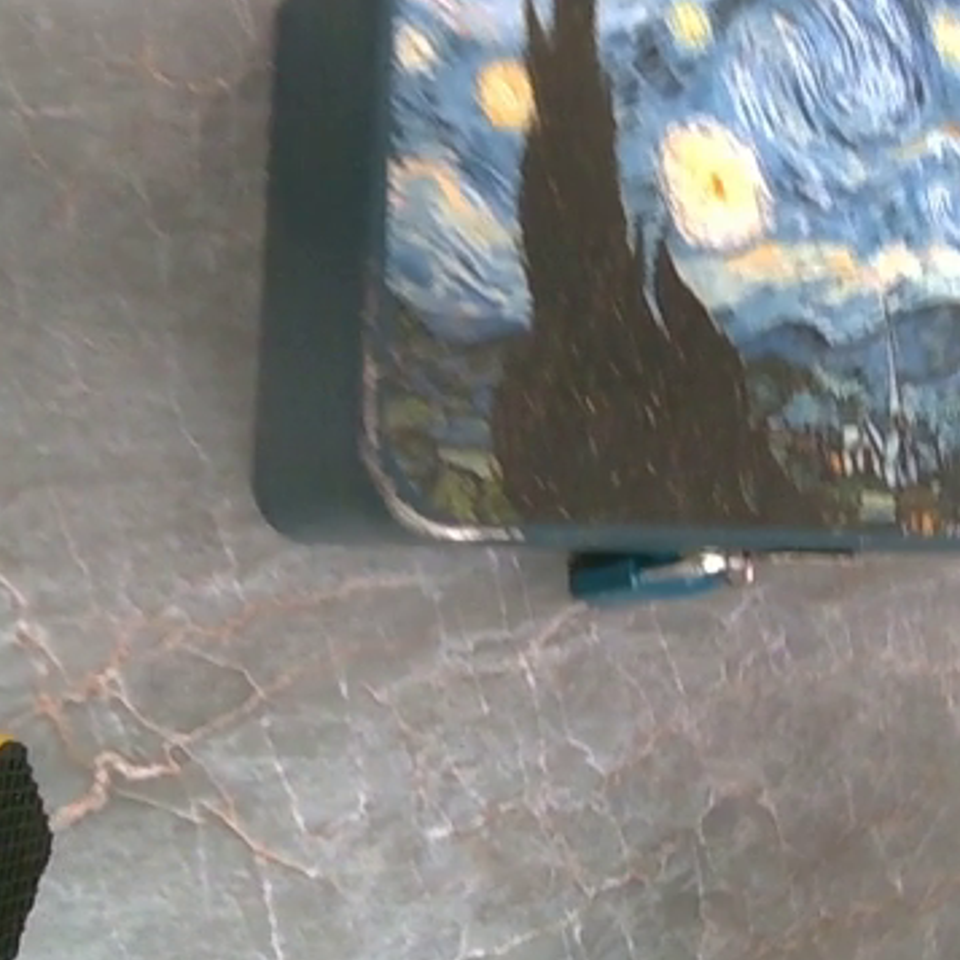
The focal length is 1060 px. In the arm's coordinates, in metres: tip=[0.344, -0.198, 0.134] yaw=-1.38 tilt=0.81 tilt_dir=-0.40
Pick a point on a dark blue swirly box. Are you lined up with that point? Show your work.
Dark blue swirly box: at (724, 211)
Going straight down, the gripper lands at: (211, 697)
Error right in the picture ≈ 0.065 m
Error up in the picture ≈ 0.082 m
Picture right, in the arm's axes = (cos(yaw), sin(yaw)) = (cos(-1.38), sin(-1.38)) = (0.190, -0.982)
Picture up, in the arm's axes = (-sin(yaw), cos(yaw)) = (0.982, 0.190)
Move = error right × picture right + error up × picture up = 0.065 × (0.190, -0.982) + 0.082 × (0.982, 0.190) = (0.093, -0.048) m
New position = tip + move = (0.344, -0.198) + (0.093, -0.048) = (0.437, -0.246) m
Distance to move = √(0.093² + (-0.048)²) = 0.105 m
Lined up (within 0.02 m)? 0.105 ≥ 0.02, so no
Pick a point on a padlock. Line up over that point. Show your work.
Padlock: at (638, 571)
Going straight down, the gripper lands at: (211, 697)
Error right in the picture ≈ 0.079 m
Error up in the picture ≈ 0.023 m
Picture right, in the arm's axes = (cos(yaw), sin(yaw)) = (cos(-1.38), sin(-1.38)) = (0.190, -0.982)
Picture up, in the arm's axes = (-sin(yaw), cos(yaw)) = (0.982, 0.190)
Move = error right × picture right + error up × picture up = 0.079 × (0.190, -0.982) + 0.023 × (0.982, 0.190) = (0.038, -0.073) m
New position = tip + move = (0.344, -0.198) + (0.038, -0.073) = (0.382, -0.271) m
Distance to move = √(0.038² + (-0.073)²) = 0.082 m
Already lined up (within 0.02 m)? 0.082 ≥ 0.02, so no
